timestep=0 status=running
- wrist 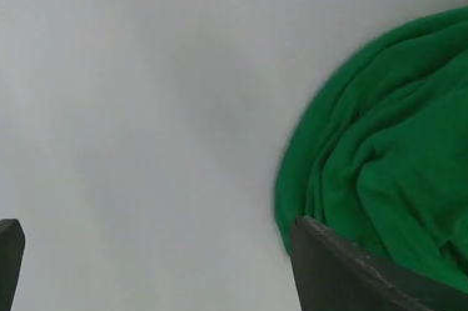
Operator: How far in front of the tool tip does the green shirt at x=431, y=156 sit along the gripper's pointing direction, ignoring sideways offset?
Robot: 12.8 centimeters
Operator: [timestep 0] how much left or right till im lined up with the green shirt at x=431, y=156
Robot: Right 18.1 centimeters
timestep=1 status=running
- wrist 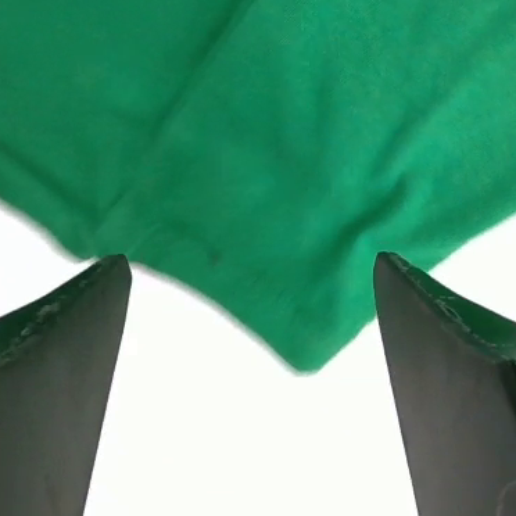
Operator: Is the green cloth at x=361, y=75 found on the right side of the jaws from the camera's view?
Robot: Yes
